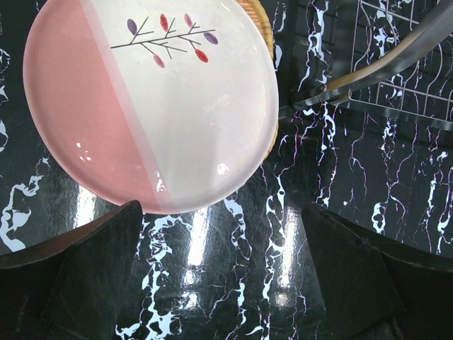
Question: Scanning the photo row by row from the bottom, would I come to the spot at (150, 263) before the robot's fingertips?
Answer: Yes

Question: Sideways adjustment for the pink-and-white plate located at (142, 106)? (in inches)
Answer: Left: 2.7 inches

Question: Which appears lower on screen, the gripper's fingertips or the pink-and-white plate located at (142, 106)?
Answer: The gripper's fingertips

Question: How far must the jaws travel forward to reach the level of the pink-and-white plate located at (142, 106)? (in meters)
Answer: 0.106 meters

